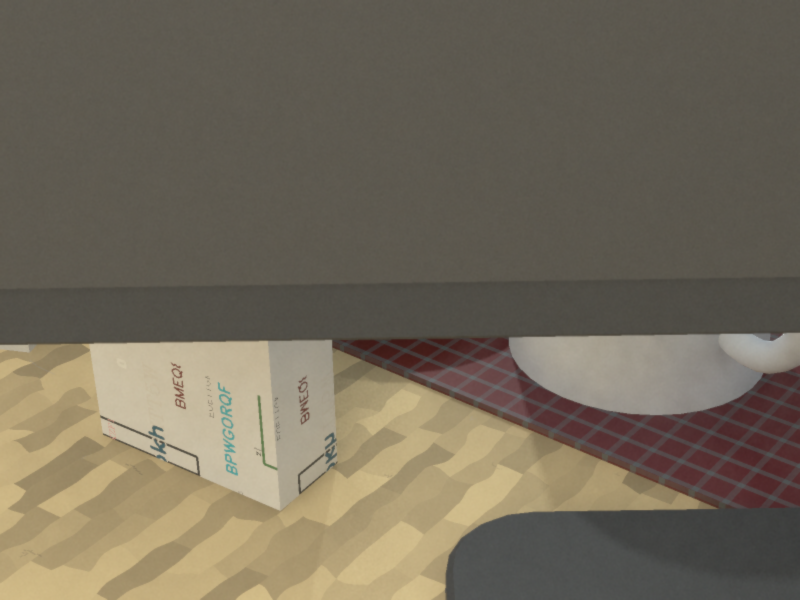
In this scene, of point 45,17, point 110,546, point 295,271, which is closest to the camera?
point 45,17

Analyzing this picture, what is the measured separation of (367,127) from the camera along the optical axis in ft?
0.66

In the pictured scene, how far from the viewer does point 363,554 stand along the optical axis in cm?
34.6

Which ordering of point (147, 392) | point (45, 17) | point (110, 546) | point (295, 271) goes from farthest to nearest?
point (147, 392)
point (110, 546)
point (295, 271)
point (45, 17)

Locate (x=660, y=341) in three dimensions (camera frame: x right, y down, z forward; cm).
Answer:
(8.1, 1.3, 38.8)

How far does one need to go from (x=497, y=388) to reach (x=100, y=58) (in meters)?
0.24

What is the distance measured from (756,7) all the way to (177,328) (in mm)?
109

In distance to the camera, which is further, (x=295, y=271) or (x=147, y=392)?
(x=147, y=392)

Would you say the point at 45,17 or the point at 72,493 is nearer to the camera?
the point at 45,17

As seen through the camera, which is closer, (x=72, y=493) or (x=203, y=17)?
(x=203, y=17)

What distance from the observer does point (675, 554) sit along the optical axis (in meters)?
0.33

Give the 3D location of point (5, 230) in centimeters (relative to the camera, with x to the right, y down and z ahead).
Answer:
(-6.6, -1.2, 20.8)

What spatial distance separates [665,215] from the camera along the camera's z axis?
0.680 feet

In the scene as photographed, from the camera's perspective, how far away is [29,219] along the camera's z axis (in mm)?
207

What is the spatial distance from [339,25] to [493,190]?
37 mm

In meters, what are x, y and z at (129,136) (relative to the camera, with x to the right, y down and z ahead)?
(-0.044, -0.026, 0.200)

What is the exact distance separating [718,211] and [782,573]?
15.1 centimetres

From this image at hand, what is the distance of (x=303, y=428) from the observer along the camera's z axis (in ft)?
1.19

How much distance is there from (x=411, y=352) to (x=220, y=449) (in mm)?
94

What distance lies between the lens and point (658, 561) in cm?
32.7

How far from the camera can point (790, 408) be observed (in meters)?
0.40

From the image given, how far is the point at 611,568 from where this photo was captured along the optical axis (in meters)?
0.33

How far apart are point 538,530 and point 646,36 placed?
0.18 m
